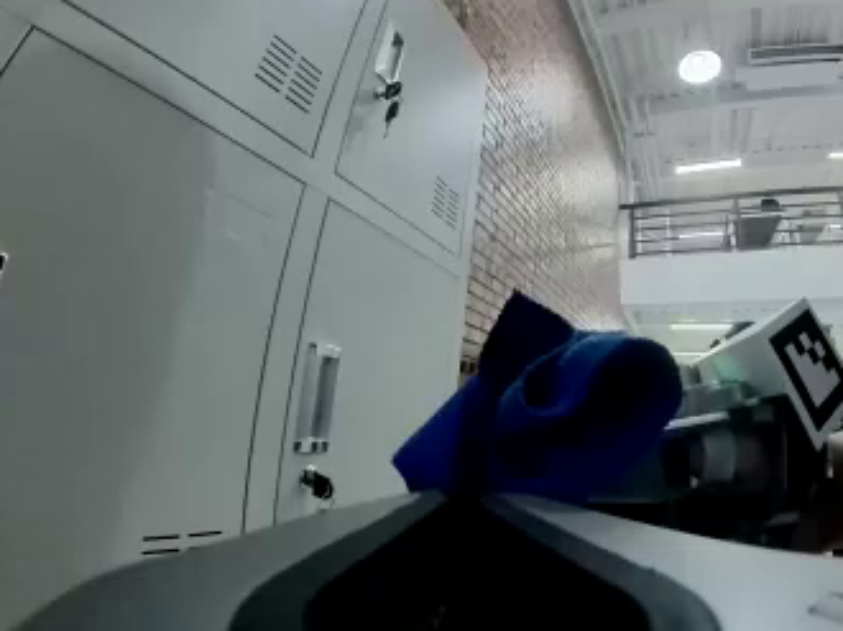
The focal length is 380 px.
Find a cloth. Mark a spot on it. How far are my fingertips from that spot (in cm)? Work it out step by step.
Where the fingertips would meet: pixel (491, 487), depth ~ 11.0 cm
Cloth: pixel (558, 412), depth ~ 11.5 cm
Ahead = object depth - fingertip depth = 11.5 - 11.0 = 0.5 cm
Right of the fingertips ~ 2.1 cm
Down from the fingertips ~ -2.2 cm
Distance = sqrt(ahead**2 + right**2 + down**2) = sqrt(0.5**2 + 2.1**2 + (-2.2)**2) = 3.1 cm
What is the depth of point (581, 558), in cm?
7.0
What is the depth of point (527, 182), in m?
2.113
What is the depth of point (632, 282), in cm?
446.2
